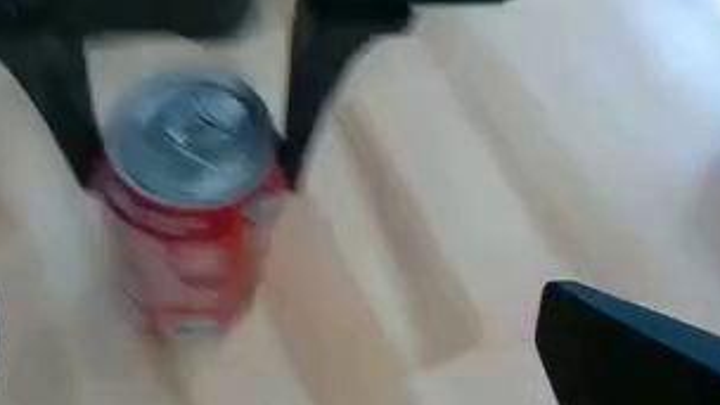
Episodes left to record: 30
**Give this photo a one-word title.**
Grasp

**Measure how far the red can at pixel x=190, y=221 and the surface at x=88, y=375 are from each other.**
About 0.128 m

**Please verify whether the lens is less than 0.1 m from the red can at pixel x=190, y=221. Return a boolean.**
False

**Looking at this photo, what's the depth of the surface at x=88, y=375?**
About 0.324 m

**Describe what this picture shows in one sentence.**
A blurry view looks down at a red can with a silver top between two dark gripper fingers, above a pale wooden surface, with a dark object at the lower right.

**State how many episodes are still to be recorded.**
30 episodes

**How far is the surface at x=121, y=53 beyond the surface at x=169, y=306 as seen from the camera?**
About 0.124 m

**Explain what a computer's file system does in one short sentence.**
It organizes how files are stored and found on a drive.

